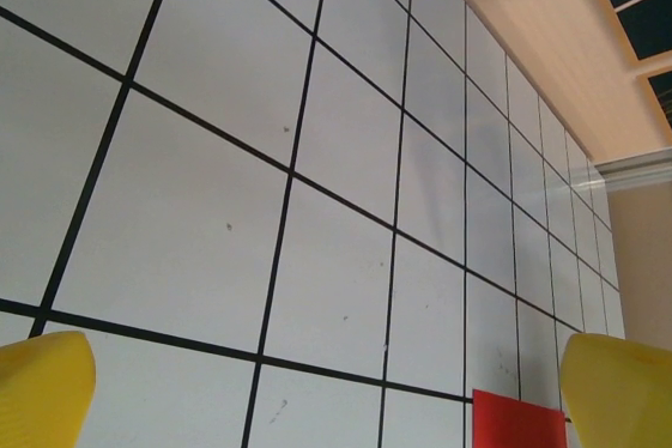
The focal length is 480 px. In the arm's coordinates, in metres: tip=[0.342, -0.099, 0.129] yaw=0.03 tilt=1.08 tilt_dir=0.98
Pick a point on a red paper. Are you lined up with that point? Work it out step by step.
Red paper: at (516, 435)
Where the gripper would land if lowered vertically: (80, 352)
Error right in the image ≈ 0.365 m
Error up in the image ≈ -0.067 m
Image right, in the arm's axes = (cos(yaw), sin(yaw)) = (cos(0.03), sin(0.03)) = (1.000, 0.030)
Image up, in the arm's axes = (-sin(yaw), cos(yaw)) = (-0.030, 1.000)
Move = error right × image right + error up × image up = 0.365 × (1.000, 0.030) + (-0.067) × (-0.030, 1.000) = (0.367, -0.056) m
Goal = tip + move = (0.342, -0.099) + (0.367, -0.056) = (0.709, -0.155) m
Length of the move = √(0.367² + (-0.056)²) = 0.371 m
Lined up (within 0.02 m)? 0.371 ≥ 0.02, so no
